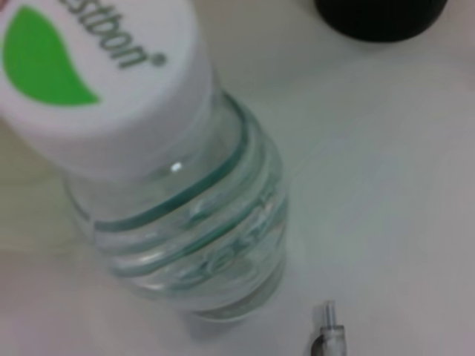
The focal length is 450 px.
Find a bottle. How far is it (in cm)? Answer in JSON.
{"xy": [367, 20], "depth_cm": 25.2}
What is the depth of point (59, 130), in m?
0.066
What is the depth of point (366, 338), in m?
0.211
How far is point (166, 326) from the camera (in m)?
0.223
